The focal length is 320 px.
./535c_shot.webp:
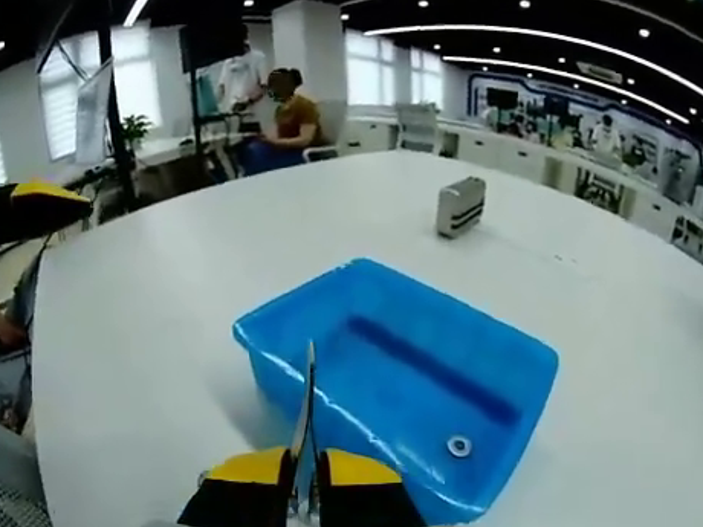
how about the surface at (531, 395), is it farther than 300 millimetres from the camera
No.
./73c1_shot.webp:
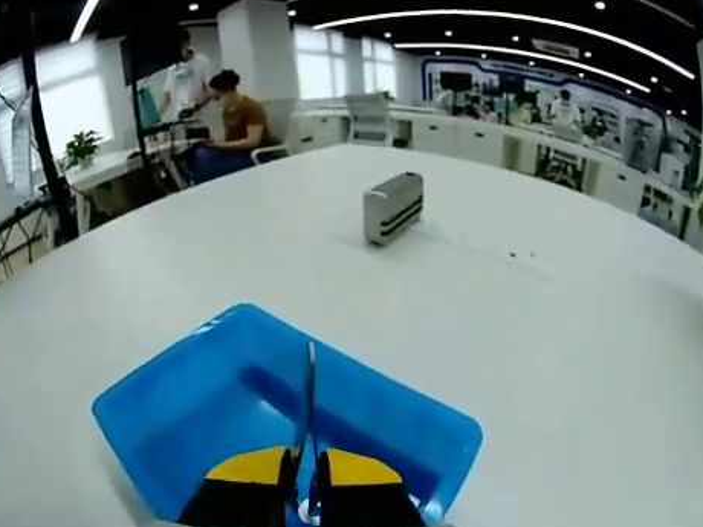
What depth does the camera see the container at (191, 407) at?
Close to 174 millimetres.
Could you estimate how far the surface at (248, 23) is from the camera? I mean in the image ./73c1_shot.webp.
That's 2851 millimetres.
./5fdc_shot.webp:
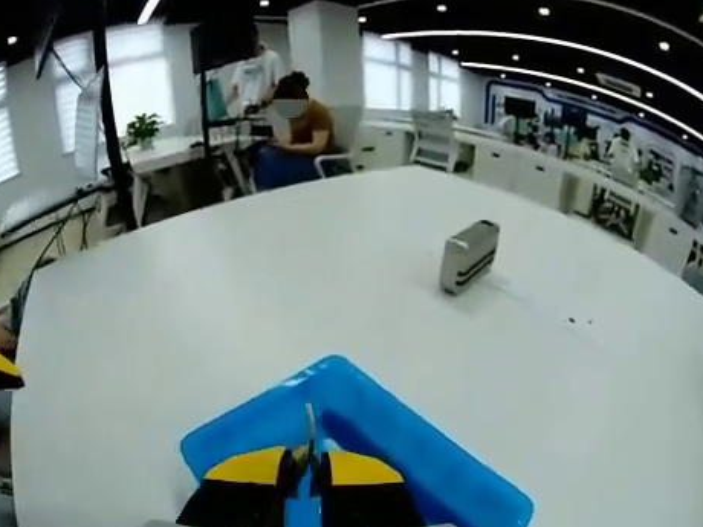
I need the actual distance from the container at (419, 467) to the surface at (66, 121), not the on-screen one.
It's about 4356 millimetres.
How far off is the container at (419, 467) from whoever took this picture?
I'd say 170 millimetres.
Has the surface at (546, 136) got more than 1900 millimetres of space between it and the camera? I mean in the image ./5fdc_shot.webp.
Yes.
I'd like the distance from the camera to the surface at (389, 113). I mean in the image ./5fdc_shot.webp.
Looks like 5032 millimetres.
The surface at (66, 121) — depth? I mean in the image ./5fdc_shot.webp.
Close to 2384 millimetres.
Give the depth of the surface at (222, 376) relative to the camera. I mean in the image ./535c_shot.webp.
Roughly 207 millimetres.
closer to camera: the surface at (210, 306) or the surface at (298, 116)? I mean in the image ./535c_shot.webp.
The surface at (210, 306), it seems.
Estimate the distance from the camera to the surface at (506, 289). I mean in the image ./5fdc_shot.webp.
It's roughly 406 millimetres from the lens.
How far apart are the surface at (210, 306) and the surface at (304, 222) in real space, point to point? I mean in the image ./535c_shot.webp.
222 millimetres
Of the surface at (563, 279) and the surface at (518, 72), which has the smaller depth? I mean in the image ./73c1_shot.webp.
Looks like the surface at (563, 279).
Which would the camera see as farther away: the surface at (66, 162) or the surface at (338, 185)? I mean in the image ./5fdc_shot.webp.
The surface at (66, 162) is the more distant one.
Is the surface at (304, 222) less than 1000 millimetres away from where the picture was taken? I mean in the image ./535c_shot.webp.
Yes.
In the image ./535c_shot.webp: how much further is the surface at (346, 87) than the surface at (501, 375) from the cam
Looks like 3716 millimetres.
